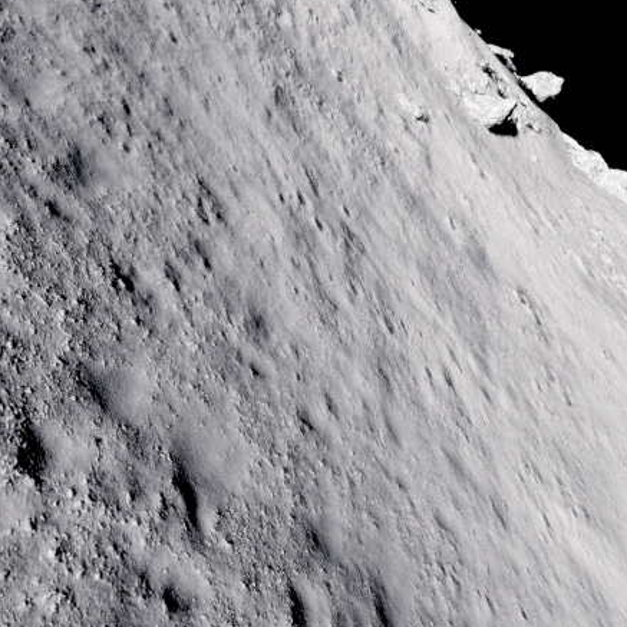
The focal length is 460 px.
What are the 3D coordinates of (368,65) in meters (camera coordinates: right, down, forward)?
(2.80, -12.90, 25.73)

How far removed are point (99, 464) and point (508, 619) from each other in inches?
370

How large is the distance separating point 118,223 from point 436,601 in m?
9.08

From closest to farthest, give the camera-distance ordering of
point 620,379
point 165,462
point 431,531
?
1. point 165,462
2. point 431,531
3. point 620,379

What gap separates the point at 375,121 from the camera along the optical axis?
2257cm

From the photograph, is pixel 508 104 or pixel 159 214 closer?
pixel 159 214

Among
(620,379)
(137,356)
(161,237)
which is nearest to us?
(137,356)

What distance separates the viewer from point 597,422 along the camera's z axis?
61.2 feet

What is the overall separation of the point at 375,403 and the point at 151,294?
5.74 meters

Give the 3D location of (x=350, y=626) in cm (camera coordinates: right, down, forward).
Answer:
(57, 478, 660)

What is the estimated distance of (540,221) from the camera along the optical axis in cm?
3010

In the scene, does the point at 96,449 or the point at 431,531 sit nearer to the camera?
the point at 96,449

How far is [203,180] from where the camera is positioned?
35.5ft

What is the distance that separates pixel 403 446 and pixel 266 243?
5855mm

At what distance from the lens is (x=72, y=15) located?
34.9 feet

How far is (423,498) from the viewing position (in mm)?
9919

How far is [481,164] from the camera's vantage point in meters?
29.8

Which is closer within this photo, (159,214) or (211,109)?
(159,214)

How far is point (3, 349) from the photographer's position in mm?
5290

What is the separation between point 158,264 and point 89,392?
118 inches

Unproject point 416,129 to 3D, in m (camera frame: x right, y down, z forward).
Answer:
(5.45, -9.65, 25.87)

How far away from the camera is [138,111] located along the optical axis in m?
10.4

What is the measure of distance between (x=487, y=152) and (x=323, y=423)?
28359 millimetres
